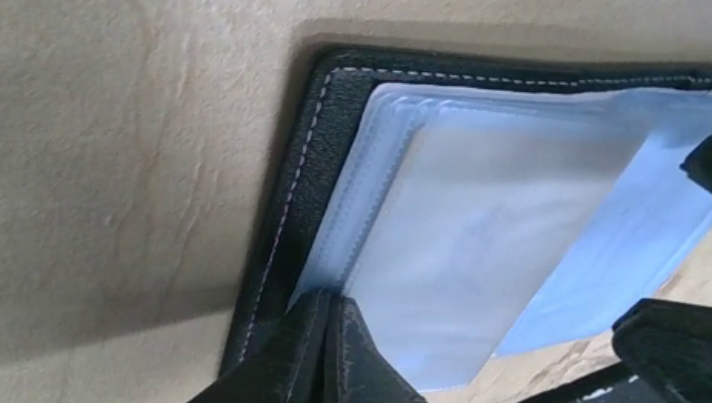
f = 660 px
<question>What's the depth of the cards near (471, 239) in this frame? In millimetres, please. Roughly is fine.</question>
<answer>156</answer>
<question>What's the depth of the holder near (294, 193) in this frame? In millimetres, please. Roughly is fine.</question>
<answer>127</answer>
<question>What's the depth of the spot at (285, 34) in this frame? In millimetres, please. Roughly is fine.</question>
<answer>107</answer>
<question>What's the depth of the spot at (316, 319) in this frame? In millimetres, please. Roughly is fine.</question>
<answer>123</answer>
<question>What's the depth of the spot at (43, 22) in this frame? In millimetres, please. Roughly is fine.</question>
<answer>89</answer>
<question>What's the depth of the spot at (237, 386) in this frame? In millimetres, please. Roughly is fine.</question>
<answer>90</answer>
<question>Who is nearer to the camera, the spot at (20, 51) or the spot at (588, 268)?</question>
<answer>spot at (20, 51)</answer>
